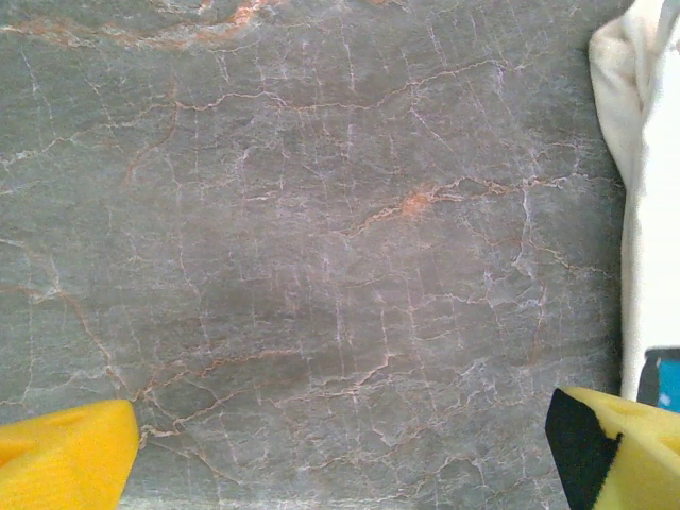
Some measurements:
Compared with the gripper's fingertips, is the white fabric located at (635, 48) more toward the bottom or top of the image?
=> The white fabric located at (635, 48) is closer to the top edge than the gripper's fingertips.
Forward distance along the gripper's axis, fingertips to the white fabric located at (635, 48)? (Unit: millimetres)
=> Still 183 mm.
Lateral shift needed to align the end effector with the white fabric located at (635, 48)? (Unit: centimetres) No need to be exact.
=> 16 cm to the right to line up with the white fabric located at (635, 48).
